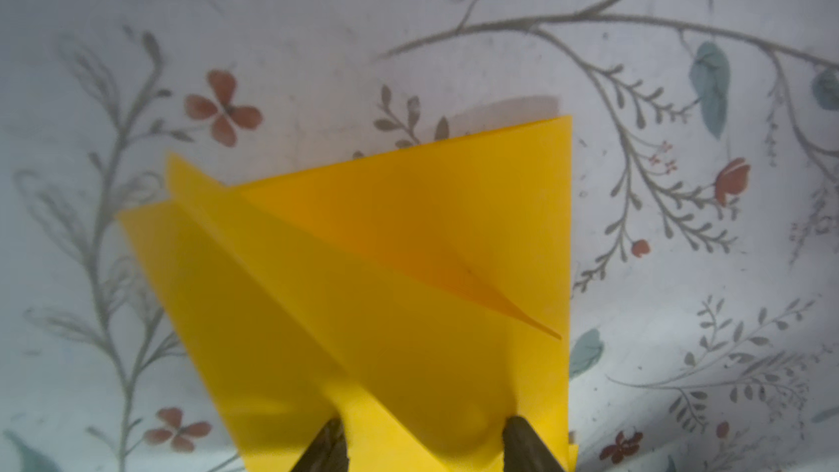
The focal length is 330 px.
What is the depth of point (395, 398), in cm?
9.2
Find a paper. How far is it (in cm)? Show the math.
Pixel: (393, 287)
Edges: (196, 367), (569, 328)
Span in the image = √((569 - 196)² + (367 - 328)²) = 375 px
Actual span ≈ 9.9 cm
Depth = focal length · actual span / span in the image = 330 · 9.9 / 375 = 8.7 cm
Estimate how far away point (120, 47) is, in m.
0.058
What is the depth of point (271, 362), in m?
0.083
